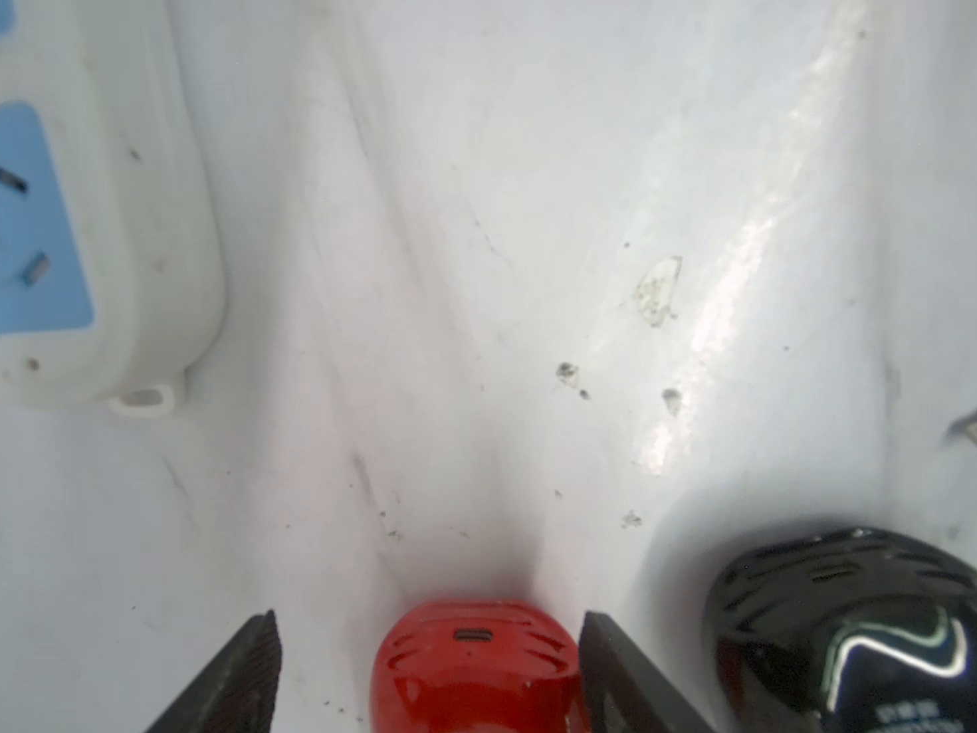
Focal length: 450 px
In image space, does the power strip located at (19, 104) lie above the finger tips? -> yes
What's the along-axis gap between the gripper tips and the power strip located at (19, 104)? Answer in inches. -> 0.8 in
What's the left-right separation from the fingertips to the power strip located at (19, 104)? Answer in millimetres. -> 65 mm to the left
